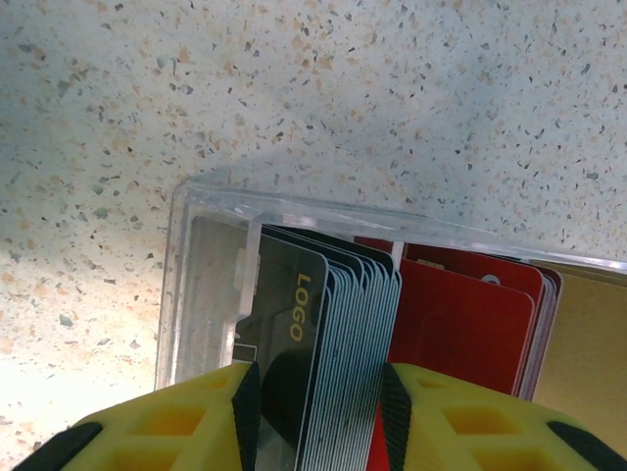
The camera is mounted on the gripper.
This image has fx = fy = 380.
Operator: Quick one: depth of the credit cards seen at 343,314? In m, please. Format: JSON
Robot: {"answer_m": 0.082}
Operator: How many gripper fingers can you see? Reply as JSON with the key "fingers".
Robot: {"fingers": 2}
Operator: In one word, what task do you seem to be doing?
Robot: Sorting
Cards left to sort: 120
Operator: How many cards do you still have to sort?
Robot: 120 cards
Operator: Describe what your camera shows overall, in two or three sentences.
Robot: A clear plastic container sits on a pale speckled surface, holding a stack of dark cards, some red cards and something tan or gold at the right. Two yellow gripper fingers with black tips reach in from the bottom of the view, on either side of the dark stack.
